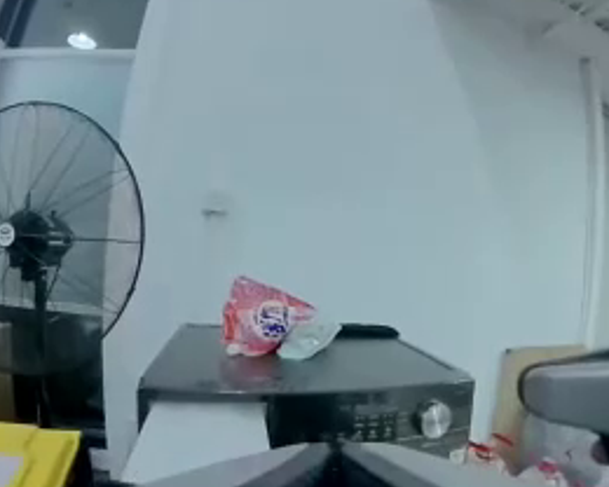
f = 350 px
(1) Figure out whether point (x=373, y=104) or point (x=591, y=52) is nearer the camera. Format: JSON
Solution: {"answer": "point (x=373, y=104)"}
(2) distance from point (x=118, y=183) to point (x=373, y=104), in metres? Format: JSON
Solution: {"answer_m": 1.01}
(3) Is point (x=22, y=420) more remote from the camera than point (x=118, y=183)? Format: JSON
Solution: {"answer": true}
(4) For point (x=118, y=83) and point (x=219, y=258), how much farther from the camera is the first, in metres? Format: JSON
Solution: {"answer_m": 0.28}
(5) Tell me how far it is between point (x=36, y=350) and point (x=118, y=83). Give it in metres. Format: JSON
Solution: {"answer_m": 1.25}
